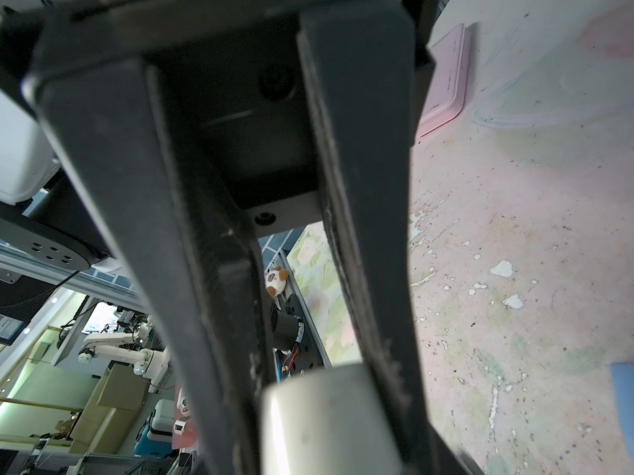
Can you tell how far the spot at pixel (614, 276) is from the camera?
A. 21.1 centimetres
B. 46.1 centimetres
A.

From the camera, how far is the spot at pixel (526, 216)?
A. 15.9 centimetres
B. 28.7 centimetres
B.

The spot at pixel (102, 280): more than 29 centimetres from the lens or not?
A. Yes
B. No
A.

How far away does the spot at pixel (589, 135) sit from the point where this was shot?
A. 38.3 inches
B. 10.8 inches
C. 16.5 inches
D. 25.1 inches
B.

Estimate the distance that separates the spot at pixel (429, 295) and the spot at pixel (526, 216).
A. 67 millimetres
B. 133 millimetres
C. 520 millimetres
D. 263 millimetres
B.

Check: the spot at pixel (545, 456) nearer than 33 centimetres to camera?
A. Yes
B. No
A.

